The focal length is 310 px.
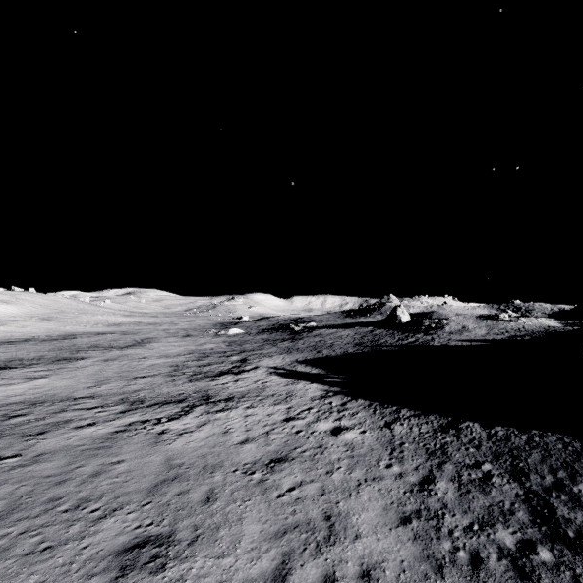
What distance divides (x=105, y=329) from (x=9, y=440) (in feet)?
200

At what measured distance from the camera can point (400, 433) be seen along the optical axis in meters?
16.6

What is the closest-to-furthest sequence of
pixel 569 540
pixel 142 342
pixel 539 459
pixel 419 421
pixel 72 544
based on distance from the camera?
pixel 72 544, pixel 569 540, pixel 539 459, pixel 419 421, pixel 142 342

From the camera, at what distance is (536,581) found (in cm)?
795

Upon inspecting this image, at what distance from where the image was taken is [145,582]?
7603 mm

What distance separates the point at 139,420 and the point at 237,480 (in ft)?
28.4

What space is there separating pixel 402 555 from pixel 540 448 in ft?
31.7

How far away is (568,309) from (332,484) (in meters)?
91.0

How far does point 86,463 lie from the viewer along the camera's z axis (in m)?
12.9

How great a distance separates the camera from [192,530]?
9.40 metres

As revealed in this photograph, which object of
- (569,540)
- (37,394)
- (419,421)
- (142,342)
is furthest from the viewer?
(142,342)

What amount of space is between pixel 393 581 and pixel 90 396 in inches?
847

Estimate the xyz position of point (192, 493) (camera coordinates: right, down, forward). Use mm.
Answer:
(-3530, 7206, 11226)

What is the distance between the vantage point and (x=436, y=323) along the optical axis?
172 ft

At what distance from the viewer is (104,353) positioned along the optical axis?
3943 cm

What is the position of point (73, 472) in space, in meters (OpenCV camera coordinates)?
(-8.50, 7.09, 12.23)

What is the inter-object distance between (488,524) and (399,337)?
37729mm

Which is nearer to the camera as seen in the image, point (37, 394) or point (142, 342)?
point (37, 394)

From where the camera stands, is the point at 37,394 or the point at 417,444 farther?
the point at 37,394

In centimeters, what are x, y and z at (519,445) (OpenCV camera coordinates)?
(1041, 709, 1454)

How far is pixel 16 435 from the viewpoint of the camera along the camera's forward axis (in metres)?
15.3

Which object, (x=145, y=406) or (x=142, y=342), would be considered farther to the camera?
(x=142, y=342)

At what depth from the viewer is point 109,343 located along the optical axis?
4844 cm
